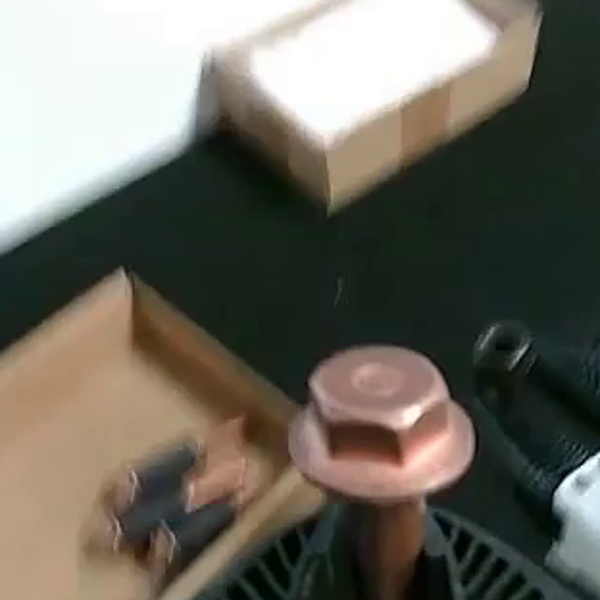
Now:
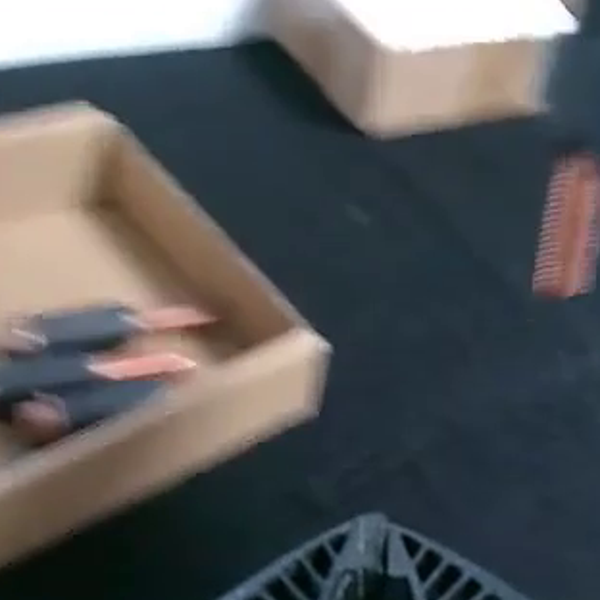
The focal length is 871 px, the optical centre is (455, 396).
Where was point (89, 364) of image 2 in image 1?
[177, 487]
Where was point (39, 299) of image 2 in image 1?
[126, 443]
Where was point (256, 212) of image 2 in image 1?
[261, 310]
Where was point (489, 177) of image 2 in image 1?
[439, 213]
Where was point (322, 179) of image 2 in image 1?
[304, 261]
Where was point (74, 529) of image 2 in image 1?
out of view
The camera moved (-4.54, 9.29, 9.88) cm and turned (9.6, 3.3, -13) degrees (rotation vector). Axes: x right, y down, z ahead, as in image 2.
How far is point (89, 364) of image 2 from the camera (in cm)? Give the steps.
Same point in image 1: (177, 487)
Lens distortion: small
With the camera's turn undone = (177, 487) rotated by (-9.6, -3.3, 13) degrees = (82, 566)
Parallax in y = 566 − 364 = 202 px
Pixels from centre = 566 − 396 = 170 px
Depth = (focal length × move down − pixels from centre × move ahead) / parallax = (871 × 9.29 − 170 × 9.88) / 202 = (8091.59 − 1679.6) / 202 = 6411.99 / 202 = 31.7 cm
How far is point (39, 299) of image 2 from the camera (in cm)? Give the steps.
Same point in image 1: (126, 443)
Lens distortion: small
With the camera's turn undone = (126, 443) rotated by (-9.6, -3.3, 13) degrees = (43, 509)
Parallax in y = 509 − 299 = 210 px
Pixels from centre = 509 − 396 = 113 px
Depth = (focal length × move down − pixels from centre × move ahead) / parallax = (871 × 9.29 − 113 × 9.88) / 210 = (8091.59 − 1116.44) / 210 = 6975.15 / 210 = 33.2 cm
